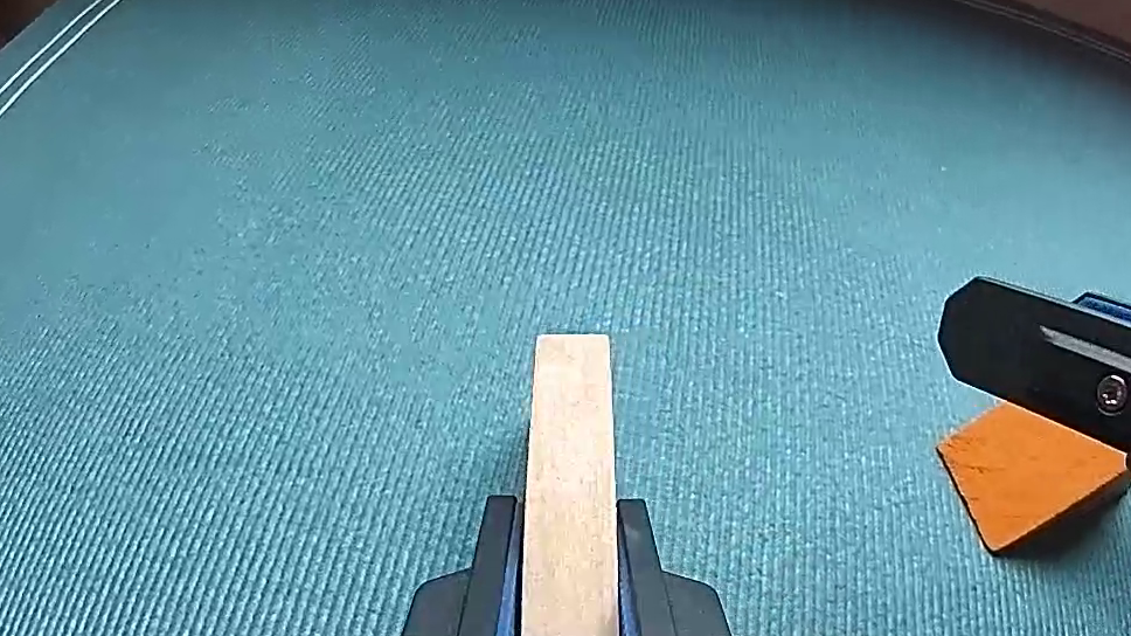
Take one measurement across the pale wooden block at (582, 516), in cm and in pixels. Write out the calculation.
Real span ~ 1.4 cm
Opposite edges: (522, 516), (616, 516)
Span in the image = 616 - 522 = 94 px
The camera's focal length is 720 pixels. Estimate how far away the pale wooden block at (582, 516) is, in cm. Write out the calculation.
Depth = focal length * real span / span in the image = 720 * 1.4 / 94 = 10.7 cm
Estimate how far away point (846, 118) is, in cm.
23.1
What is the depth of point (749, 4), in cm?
28.4
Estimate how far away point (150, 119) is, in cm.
20.8
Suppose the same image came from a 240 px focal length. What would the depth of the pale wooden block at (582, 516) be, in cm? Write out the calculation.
Depth = focal length * real span / span in the image = 240 * 1.4 / 94 = 3.6 cm
